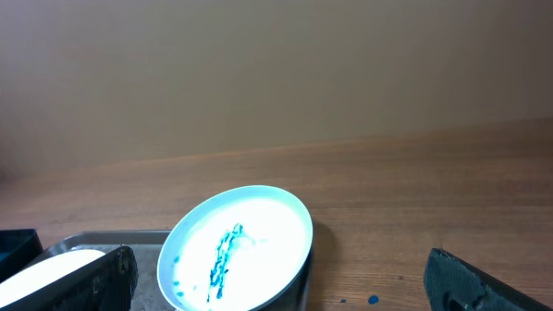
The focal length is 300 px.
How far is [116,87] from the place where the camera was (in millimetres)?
665

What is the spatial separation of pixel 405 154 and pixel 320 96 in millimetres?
192

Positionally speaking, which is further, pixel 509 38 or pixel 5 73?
pixel 5 73

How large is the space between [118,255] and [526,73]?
0.649m

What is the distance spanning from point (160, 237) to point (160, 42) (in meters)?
0.388

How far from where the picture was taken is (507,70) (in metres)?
0.503

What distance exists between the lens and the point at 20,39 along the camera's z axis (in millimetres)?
655

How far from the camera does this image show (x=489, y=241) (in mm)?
313

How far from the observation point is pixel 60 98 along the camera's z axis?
71.1 centimetres

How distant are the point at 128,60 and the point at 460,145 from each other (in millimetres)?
661

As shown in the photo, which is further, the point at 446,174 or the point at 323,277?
the point at 446,174

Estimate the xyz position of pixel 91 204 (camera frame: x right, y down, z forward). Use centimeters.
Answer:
(-36.5, 9.5, 59.3)

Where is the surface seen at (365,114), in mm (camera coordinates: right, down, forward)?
(175, -81, 586)

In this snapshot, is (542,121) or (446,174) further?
(542,121)

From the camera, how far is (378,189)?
43.8 cm

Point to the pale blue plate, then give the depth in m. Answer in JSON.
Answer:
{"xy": [239, 245], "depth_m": 0.368}

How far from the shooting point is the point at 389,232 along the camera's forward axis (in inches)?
14.04

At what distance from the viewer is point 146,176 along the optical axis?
2.153 feet
